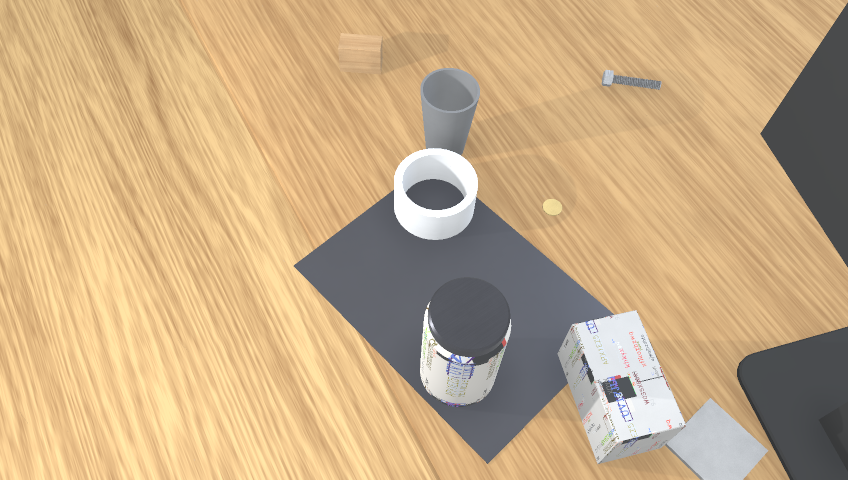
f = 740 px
the bolt at (628, 81) or the box at (619, 387) farther away	the bolt
the coin at (552, 207) depth from viewpoint	34.4 inches
camera depth of the surface at (445, 348)	25.0 inches
